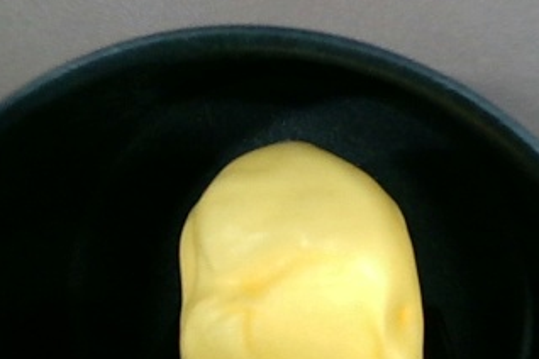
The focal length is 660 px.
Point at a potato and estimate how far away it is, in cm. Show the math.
Position in the image: (299, 315)
Edge pixels: (180, 322), (422, 322)
Size in pixels = 422 - 180 = 242 px
Real size ≈ 4.6 cm
Distance from the camera = focal length × real size / size in pixels = 660 × 4.6 / 242 = 12.5 cm
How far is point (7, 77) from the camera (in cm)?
21.9
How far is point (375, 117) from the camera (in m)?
0.209
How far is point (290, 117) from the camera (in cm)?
21.2
